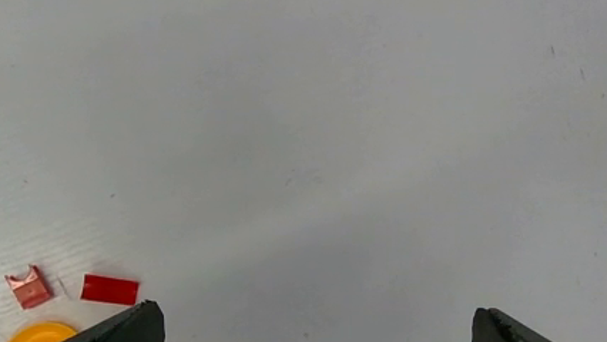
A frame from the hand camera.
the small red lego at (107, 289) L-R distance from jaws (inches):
left 5
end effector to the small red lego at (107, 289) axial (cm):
12
